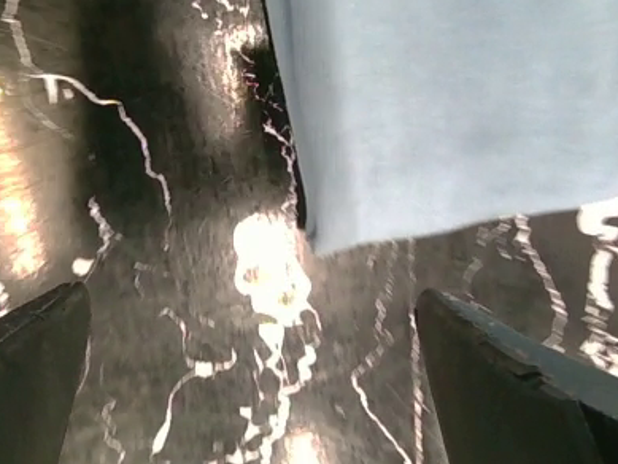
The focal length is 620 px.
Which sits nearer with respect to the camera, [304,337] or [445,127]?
[445,127]

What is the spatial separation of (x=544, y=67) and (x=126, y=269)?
14.2 centimetres

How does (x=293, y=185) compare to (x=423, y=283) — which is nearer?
(x=293, y=185)

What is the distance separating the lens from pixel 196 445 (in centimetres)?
23.1

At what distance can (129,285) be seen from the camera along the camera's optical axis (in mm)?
203

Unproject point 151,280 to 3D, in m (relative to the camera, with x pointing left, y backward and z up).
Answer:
(0.053, -0.205, -0.016)

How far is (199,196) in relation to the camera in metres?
0.199

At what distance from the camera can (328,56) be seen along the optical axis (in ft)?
0.531

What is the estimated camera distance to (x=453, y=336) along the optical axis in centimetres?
13.0

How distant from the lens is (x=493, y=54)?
0.174 metres

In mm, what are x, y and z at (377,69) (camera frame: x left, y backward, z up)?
(-18, -166, 43)

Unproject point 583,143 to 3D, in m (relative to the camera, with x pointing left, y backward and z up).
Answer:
(-0.083, -0.194, 0.027)

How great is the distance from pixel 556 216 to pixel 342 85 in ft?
0.367

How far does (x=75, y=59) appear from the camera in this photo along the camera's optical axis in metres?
0.176

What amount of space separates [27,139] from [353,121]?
3.82 inches

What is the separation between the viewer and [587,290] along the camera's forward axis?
249mm

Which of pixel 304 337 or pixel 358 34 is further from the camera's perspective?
pixel 304 337

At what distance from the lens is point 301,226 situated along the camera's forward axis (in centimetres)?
21.0

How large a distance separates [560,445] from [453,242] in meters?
0.145

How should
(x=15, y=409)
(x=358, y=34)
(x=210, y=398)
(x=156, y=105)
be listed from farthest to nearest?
(x=210, y=398) > (x=156, y=105) > (x=358, y=34) > (x=15, y=409)

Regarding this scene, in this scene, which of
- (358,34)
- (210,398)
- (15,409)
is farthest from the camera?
(210,398)

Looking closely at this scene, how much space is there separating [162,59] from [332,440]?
0.516ft

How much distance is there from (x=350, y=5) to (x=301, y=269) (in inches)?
3.63
